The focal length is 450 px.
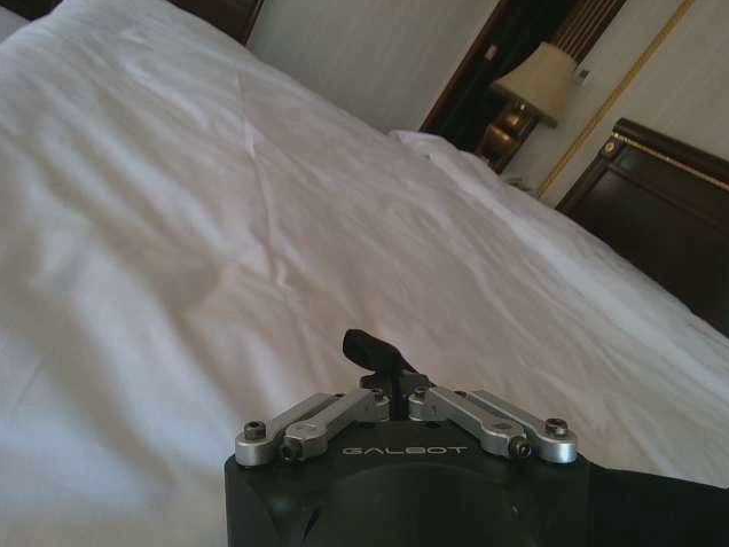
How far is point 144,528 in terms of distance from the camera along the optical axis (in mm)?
177

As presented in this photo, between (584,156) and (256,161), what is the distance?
2249mm

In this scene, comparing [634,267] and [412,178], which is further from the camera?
[634,267]

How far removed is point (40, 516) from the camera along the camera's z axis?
0.163 m

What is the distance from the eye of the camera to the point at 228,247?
1.254ft

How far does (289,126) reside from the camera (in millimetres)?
831

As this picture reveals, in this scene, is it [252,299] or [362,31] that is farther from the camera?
[362,31]

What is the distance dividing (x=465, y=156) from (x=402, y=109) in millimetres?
1977

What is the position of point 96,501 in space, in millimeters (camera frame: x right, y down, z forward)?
(-105, 90, 176)

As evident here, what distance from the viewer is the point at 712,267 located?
1.701 metres

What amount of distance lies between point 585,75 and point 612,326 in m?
2.151

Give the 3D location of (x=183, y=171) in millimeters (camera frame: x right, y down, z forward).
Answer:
(-180, -102, 451)

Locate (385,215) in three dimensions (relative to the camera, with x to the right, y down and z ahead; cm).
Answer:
(3.4, -9.3, 71.9)

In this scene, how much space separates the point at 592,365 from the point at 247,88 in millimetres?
800

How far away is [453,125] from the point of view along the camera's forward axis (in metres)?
3.700

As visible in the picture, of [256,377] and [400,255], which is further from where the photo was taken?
[400,255]

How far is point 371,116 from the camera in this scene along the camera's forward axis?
3613mm

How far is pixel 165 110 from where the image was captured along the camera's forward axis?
594 millimetres

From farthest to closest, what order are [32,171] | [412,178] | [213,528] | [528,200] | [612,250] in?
1. [612,250]
2. [528,200]
3. [412,178]
4. [32,171]
5. [213,528]

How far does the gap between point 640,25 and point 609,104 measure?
428 mm

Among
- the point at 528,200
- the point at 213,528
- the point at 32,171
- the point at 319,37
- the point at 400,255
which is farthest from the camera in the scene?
the point at 319,37

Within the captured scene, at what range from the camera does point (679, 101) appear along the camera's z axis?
2.030m

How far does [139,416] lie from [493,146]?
8.664 feet
